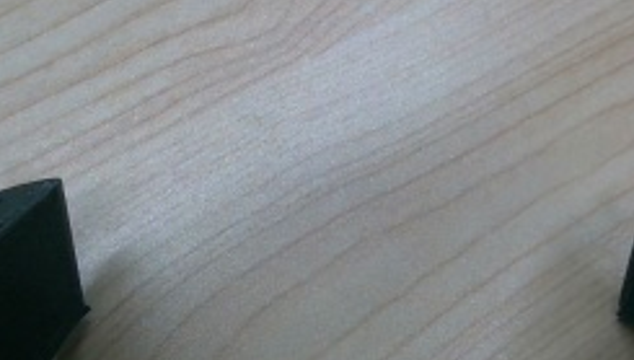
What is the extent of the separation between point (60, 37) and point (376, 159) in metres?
0.070

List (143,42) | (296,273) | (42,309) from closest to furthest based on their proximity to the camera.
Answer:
(42,309), (296,273), (143,42)

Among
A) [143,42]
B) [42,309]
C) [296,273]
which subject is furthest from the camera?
[143,42]

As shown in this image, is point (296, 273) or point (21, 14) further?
point (21, 14)

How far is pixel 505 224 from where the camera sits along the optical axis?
0.102 meters

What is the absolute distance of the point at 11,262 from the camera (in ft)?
0.223

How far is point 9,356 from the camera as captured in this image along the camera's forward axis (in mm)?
67

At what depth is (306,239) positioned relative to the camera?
10.0 cm

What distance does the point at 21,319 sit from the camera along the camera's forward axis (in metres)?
0.069

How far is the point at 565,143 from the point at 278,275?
0.061 metres

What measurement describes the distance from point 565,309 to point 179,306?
6.6cm

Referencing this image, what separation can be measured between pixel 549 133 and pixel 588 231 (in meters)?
0.021

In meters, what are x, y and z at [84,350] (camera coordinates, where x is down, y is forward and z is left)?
(0.029, 0.091, 0.039)

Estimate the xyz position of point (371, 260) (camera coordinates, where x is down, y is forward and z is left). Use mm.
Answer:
(14, 99, -10)

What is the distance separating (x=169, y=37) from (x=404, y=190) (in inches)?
2.29

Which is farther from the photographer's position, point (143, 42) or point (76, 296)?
point (143, 42)

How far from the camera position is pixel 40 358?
0.073 meters

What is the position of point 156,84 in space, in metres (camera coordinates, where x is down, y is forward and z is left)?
(-0.019, 0.114, 0.032)

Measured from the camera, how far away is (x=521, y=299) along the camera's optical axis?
0.315 ft

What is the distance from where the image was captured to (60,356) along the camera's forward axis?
91 millimetres

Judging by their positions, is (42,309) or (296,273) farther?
(296,273)

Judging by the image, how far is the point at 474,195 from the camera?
10.4 centimetres

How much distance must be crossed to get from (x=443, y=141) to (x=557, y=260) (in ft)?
0.099
